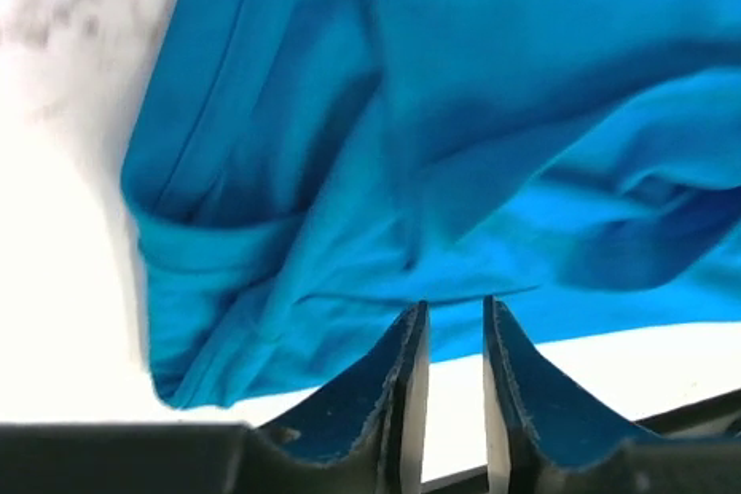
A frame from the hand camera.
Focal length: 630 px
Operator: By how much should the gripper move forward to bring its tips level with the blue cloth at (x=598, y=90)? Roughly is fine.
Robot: About 6 centimeters.
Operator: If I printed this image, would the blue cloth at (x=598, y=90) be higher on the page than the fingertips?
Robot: Yes.
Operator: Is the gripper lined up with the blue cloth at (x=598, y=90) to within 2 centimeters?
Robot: no
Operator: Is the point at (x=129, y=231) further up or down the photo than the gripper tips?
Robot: Up.
